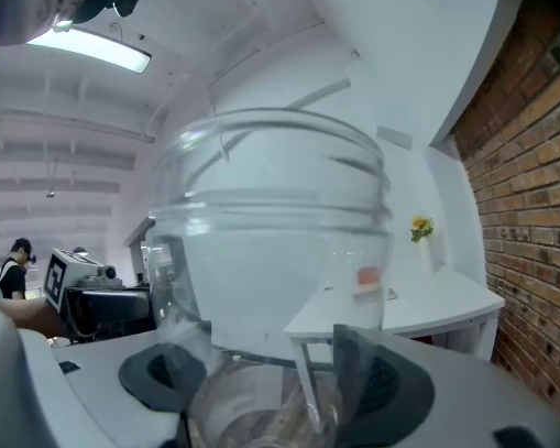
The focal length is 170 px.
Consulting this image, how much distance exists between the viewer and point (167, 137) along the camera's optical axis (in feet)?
6.878

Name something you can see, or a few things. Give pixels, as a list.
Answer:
- clear plastic cup (272, 286)

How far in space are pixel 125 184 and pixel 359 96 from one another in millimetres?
4834

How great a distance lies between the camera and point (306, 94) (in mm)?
1126

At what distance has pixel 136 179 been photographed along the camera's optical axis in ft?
8.940

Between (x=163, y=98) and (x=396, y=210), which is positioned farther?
(x=163, y=98)

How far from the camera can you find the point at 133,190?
282.3 centimetres

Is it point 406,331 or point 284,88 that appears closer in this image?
point 406,331

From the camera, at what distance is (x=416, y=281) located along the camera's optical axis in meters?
0.684

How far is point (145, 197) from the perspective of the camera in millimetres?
2468

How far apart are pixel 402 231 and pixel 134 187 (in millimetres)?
4316

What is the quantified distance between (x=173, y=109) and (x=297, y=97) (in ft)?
7.043

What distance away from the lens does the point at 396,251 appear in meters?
0.898

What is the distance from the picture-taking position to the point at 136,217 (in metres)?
2.720

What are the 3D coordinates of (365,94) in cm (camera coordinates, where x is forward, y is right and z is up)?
(97.4, 61.9, 93.9)

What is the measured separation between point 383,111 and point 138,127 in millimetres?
3137

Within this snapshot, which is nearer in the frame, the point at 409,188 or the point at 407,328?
the point at 407,328

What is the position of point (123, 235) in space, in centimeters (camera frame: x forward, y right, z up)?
(326.4, -399.6, -20.7)
